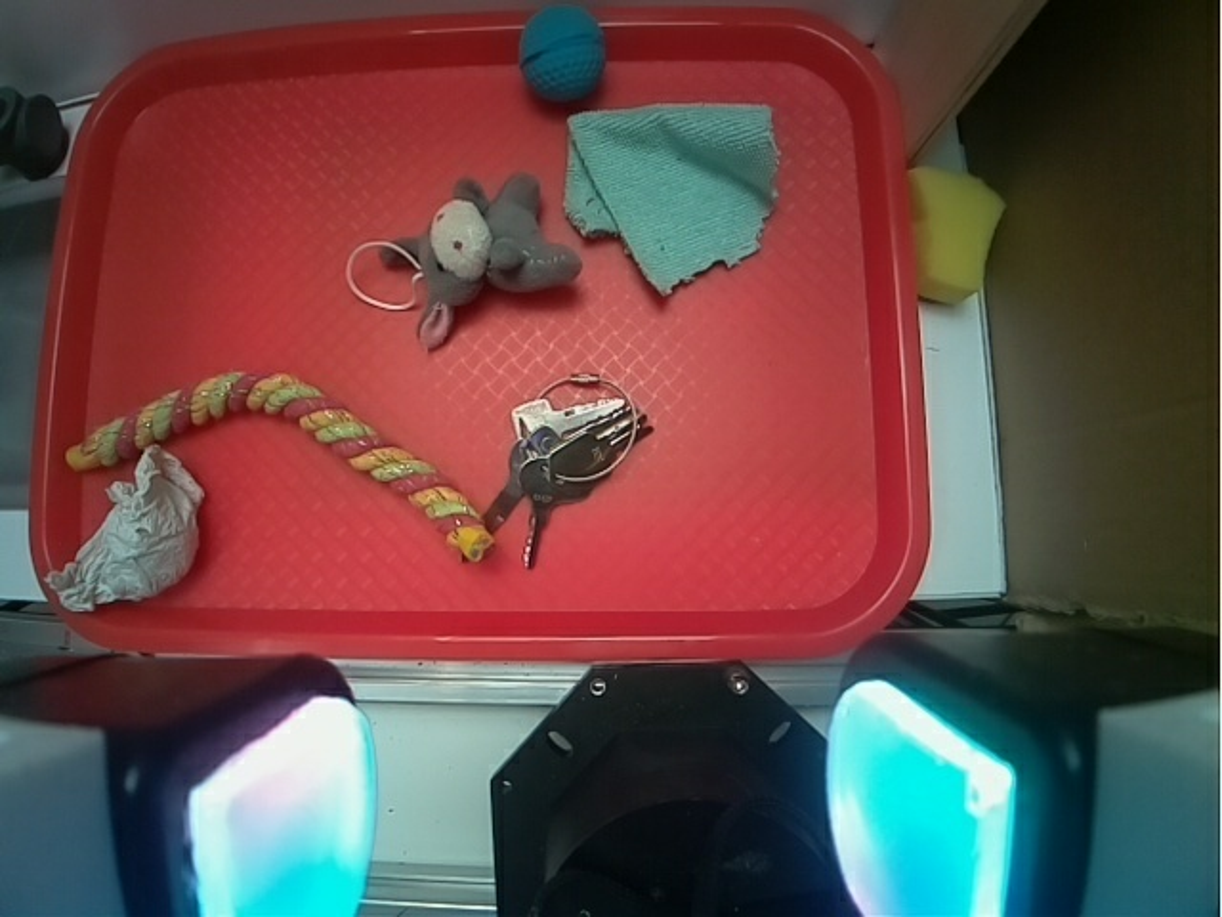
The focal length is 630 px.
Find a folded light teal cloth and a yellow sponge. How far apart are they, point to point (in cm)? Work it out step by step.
Folded light teal cloth: pixel (676, 182), depth: about 29.3 cm
Yellow sponge: pixel (953, 232), depth: about 27.9 cm
Gap across the image: about 12.9 cm
Depth gap = 29.3 - 27.9 = 1.4 cm
Total distance = sqrt(gap across the image^2 + depth gap^2) = sqrt(12.9^2 + 1.4^2) = 13.0 cm
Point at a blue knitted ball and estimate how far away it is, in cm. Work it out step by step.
Pixel: (564, 50)
Edge pixels: (520, 54), (606, 54)
Apparent size = 606 - 520 = 86 px
Real size: about 4.0 cm
Depth = focal length * real size / apparent size = 630 * 4.0 / 86 = 29.3 cm
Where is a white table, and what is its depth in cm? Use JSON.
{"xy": [953, 461], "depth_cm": 29.0}
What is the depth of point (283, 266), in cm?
30.5
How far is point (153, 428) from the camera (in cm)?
29.2
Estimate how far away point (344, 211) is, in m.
0.307
